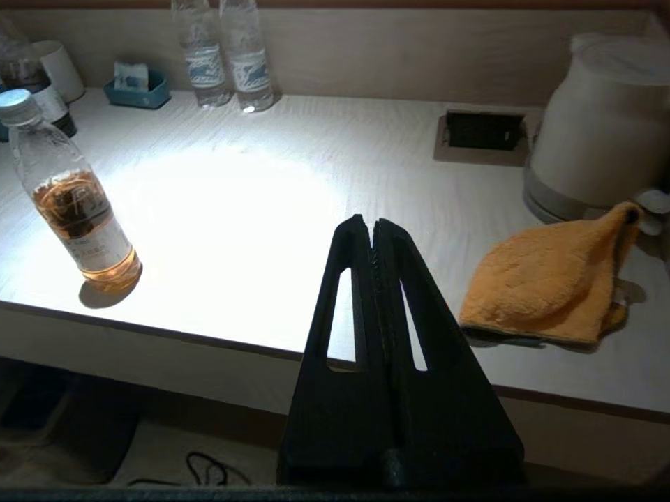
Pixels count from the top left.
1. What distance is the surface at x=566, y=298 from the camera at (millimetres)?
approx. 417 mm
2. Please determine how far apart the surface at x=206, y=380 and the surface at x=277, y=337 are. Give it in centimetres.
approx. 14.7 cm
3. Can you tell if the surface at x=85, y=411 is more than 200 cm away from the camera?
no
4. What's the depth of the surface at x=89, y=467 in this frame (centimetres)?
approx. 104.5 cm
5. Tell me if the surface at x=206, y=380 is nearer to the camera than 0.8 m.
yes
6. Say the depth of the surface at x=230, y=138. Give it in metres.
approx. 0.747 m
